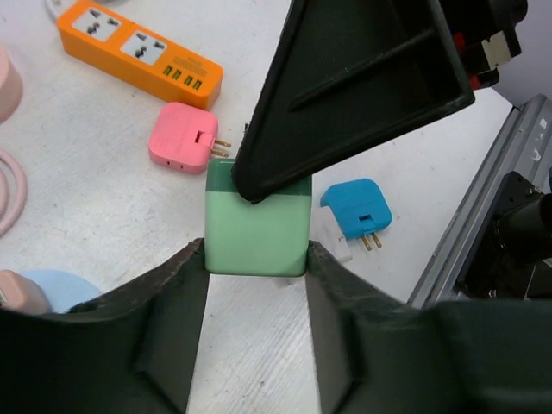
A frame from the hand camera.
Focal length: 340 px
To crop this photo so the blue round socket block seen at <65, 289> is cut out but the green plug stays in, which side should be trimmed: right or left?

left

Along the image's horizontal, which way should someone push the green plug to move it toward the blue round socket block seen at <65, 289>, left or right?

left

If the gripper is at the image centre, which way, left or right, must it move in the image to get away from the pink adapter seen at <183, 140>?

right

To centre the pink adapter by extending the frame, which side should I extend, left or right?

left

